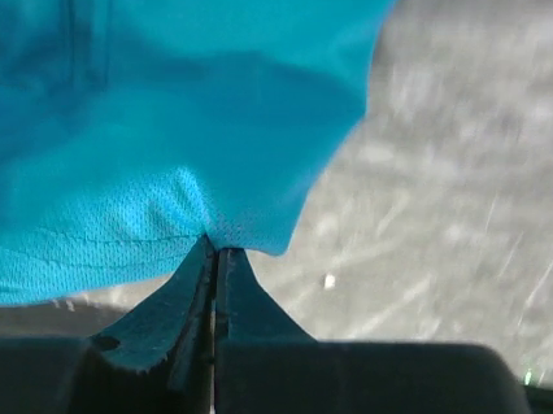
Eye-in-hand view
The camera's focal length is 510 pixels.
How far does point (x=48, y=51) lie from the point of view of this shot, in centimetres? roughly 20.7 centimetres
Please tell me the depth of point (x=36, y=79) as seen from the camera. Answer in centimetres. roughly 20.9 centimetres
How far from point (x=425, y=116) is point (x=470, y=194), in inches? roughly 2.1 inches
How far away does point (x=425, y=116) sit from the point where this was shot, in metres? roughly 0.232 metres
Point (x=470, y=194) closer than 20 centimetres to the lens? no
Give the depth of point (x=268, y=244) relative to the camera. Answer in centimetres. roughly 15.1 centimetres
